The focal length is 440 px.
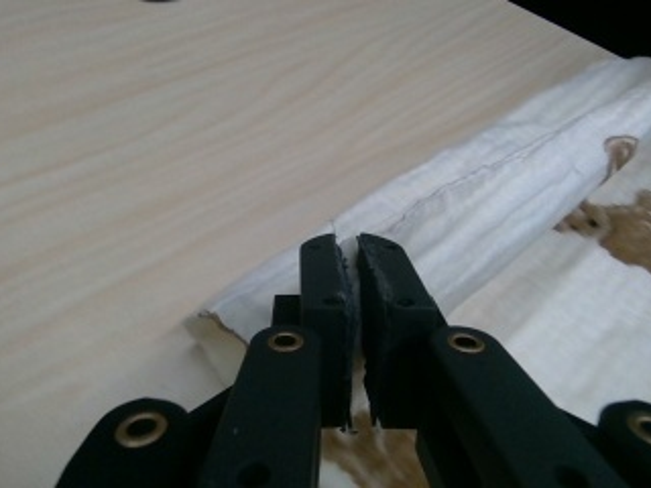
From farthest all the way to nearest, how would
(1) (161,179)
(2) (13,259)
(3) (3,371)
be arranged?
(1) (161,179) > (2) (13,259) > (3) (3,371)

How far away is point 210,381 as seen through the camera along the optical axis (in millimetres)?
159

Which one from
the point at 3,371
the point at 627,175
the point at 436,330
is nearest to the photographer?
the point at 436,330

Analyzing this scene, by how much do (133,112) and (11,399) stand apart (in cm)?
15.9

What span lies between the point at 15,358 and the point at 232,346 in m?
0.078

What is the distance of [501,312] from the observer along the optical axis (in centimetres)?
19.4

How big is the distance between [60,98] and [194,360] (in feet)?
0.590

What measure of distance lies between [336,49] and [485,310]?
0.211 m

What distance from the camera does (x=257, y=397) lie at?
0.061 meters

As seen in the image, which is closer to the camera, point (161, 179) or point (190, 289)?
point (190, 289)

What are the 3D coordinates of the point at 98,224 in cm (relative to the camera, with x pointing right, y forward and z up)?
(-10.2, 19.4, 0.9)

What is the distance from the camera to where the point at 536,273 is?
209 mm

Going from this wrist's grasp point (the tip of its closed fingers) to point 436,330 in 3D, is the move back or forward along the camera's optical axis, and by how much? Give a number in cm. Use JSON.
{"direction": "back", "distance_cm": 3.6}

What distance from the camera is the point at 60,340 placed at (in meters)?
0.161

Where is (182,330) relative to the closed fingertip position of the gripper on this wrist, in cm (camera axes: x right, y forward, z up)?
(-6.1, 5.6, -2.6)

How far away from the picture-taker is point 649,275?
8.52 inches

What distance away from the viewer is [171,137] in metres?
0.235

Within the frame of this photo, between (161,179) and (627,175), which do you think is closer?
(161,179)

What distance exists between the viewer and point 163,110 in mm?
247

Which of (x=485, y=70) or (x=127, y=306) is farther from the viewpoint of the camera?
(x=485, y=70)

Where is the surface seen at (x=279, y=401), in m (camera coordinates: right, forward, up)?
(-0.006, 0.060, -0.022)

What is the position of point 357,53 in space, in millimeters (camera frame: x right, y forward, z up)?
(22, 309, 133)

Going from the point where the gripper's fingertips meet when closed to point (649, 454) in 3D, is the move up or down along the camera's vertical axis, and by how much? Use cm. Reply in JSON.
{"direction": "down", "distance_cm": 1.8}

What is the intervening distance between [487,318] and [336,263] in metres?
0.118

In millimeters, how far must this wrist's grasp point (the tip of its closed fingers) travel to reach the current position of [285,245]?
90

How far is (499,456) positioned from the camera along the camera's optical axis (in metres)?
0.052

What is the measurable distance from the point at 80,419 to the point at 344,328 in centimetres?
11.7
